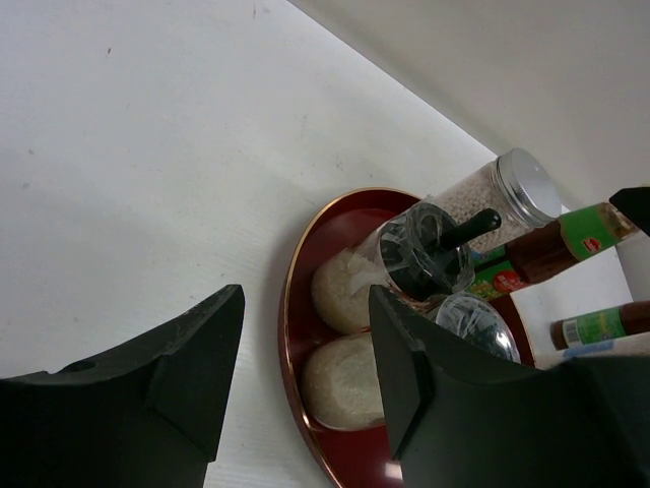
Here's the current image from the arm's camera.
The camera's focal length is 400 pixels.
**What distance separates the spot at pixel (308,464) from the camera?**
Roughly 0.264 m from the viewpoint.

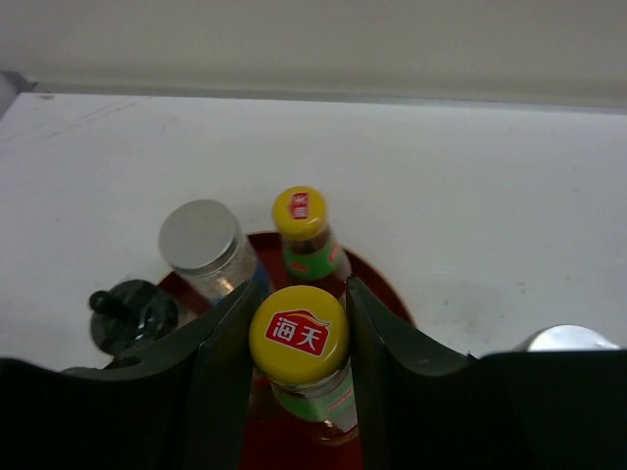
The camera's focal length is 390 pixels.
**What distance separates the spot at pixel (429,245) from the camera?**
Roughly 0.413 m from the viewpoint.

